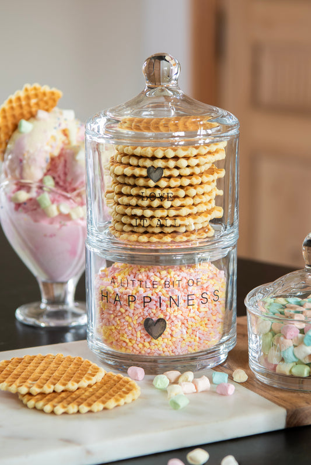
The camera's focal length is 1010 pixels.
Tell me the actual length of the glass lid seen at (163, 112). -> Approximately 11.6 cm.
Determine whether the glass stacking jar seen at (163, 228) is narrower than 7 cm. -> No.
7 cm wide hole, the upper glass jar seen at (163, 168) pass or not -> No.
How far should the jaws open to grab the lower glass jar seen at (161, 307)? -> Approximately 11.8 cm.
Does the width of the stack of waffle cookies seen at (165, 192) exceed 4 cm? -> Yes.
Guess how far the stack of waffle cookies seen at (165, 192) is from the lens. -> Approximately 77.9 cm.
